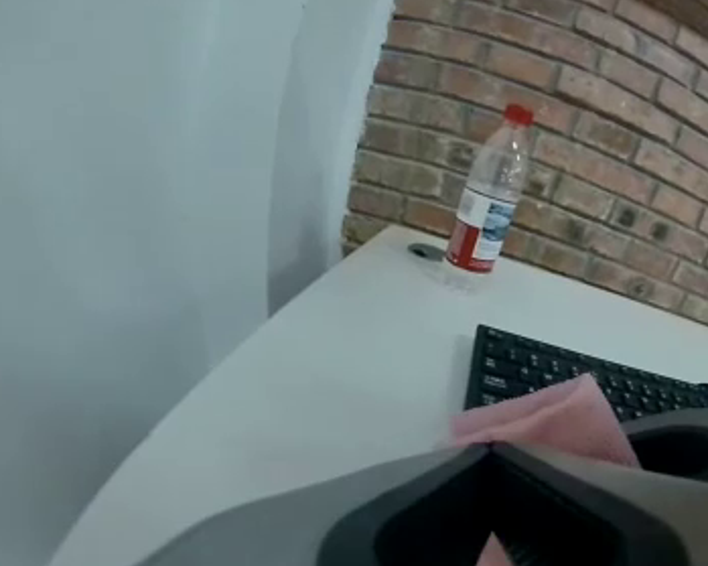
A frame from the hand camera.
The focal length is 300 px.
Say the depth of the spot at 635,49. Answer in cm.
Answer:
The depth at the spot at 635,49 is 28.7 cm.
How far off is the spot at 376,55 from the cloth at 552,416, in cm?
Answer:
The distance of the cloth at 552,416 from the spot at 376,55 is about 58.6 cm.
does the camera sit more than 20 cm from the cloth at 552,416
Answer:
No
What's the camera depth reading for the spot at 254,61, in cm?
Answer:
Seen from the camera, the spot at 254,61 lies at a depth of 32.4 cm.
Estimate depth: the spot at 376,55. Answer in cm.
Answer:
In camera coordinates, the spot at 376,55 has a depth of 47.6 cm.
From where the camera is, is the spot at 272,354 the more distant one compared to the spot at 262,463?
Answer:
Yes
